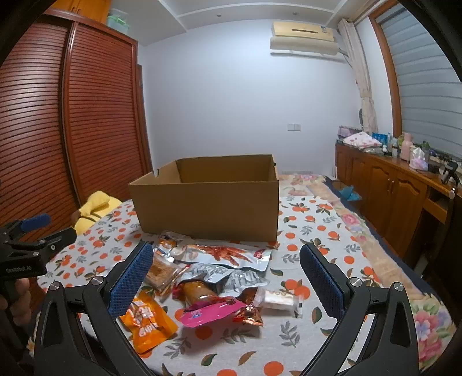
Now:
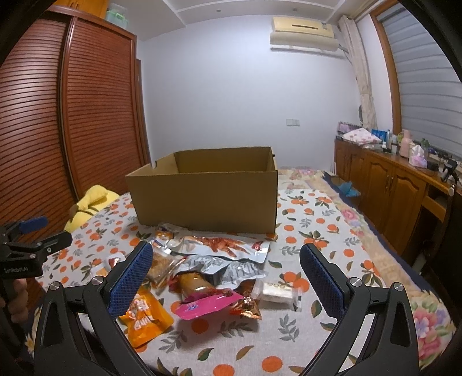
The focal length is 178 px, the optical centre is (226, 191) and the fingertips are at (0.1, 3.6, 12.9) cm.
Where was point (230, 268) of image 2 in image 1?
[232, 276]
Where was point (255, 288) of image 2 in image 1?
[257, 296]
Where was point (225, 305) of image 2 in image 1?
[228, 313]
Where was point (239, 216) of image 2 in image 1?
[241, 225]
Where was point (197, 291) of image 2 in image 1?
[201, 299]
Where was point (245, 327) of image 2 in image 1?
[248, 333]
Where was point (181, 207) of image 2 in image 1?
[184, 216]
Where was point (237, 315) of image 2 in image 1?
[240, 322]
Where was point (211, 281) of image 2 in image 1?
[214, 290]
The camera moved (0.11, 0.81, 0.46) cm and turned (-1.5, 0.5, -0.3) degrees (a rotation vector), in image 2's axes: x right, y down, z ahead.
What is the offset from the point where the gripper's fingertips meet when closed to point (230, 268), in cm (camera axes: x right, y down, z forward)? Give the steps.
In image 1: (232, 276)
Lens distortion: small
Without the rotation = (232, 276) rotated by (1.5, -0.5, 0.3) degrees = (230, 270)
Shift in y = 270 - 268 = 2 px, too small to triangulate
Depth by eye ≈ 23.1 cm
Right of the camera ≈ 0.5 cm
Down from the camera ≈ 10.6 cm
Offset = (right, down, depth) - fingertips = (0.5, 10.6, 23.1) - (0.1, 3.6, 12.9) = (0.4, 7.0, 10.2) cm
Between the fingers? no
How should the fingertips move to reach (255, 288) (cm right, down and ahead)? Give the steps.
In image 1: (257, 296)
Lens distortion: too large to triangulate
Depth by eye ≈ 19.1 cm
Right of the camera ≈ 3.5 cm
Down from the camera ≈ 11.7 cm
Offset = (right, down, depth) - fingertips = (3.5, 11.7, 19.1) - (0.1, 3.6, 12.9) = (3.4, 8.1, 6.2) cm
Between the fingers? no
